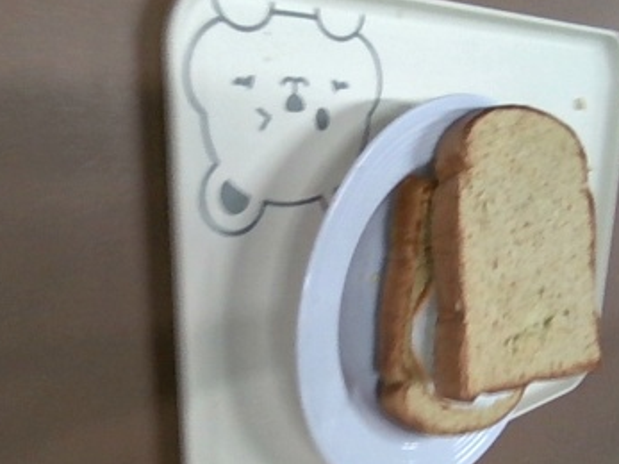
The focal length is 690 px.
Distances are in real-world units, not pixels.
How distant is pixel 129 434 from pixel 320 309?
0.332 feet

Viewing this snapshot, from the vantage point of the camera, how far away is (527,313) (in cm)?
35.2

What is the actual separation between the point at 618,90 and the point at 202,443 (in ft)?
1.310

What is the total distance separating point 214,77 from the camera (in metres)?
0.301

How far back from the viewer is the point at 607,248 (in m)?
0.537

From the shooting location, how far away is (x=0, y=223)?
251 mm

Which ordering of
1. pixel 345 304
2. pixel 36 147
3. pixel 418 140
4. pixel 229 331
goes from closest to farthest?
pixel 36 147 < pixel 229 331 < pixel 418 140 < pixel 345 304

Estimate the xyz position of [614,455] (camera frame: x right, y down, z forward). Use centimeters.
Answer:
(29.1, 21.3, 63.6)

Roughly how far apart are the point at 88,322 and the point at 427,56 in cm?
22.9

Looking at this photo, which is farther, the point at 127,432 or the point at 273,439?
the point at 273,439

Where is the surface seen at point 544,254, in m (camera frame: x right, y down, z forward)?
(0.123, 0.012, 0.363)

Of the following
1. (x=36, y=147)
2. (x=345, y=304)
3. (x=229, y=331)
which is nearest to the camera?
(x=36, y=147)

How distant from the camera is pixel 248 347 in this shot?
1.083 ft

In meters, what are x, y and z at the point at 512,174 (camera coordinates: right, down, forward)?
(0.102, -0.028, 0.352)

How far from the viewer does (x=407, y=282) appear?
1.178 feet

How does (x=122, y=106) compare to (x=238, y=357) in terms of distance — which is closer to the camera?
(x=122, y=106)

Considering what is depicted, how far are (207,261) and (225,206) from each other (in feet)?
0.085

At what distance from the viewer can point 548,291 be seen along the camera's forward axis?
363 millimetres

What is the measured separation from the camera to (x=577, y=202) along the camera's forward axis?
381 millimetres

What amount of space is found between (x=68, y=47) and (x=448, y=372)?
0.217m

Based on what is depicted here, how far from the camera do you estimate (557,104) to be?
0.477 metres

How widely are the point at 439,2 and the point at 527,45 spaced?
10.0cm

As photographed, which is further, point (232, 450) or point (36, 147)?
point (232, 450)
